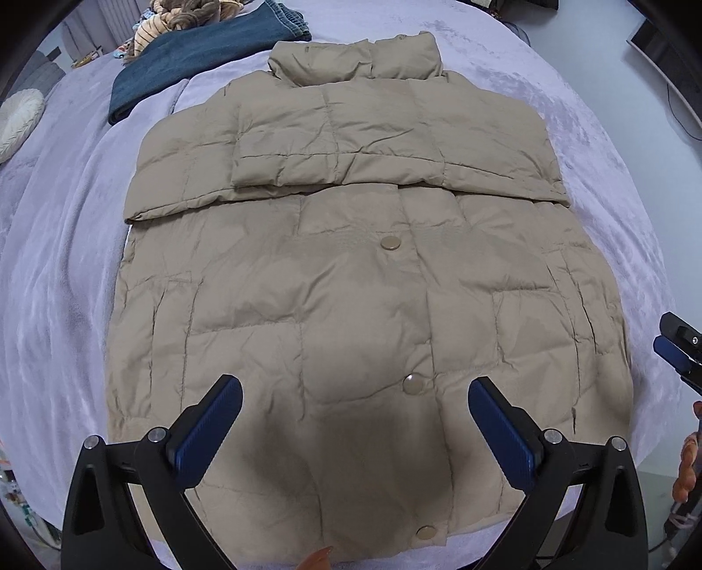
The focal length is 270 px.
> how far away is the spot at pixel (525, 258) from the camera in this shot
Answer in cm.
Its depth is about 21.2 cm.
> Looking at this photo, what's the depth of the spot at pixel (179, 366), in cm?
18.6 cm or so.
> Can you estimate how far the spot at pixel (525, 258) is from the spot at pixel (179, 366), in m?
Approximately 0.317 m.
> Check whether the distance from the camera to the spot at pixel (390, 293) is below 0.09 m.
nope
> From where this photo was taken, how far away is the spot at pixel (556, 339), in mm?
Close to 194 mm.
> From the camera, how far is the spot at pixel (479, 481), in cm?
The depth is 16.3 cm.
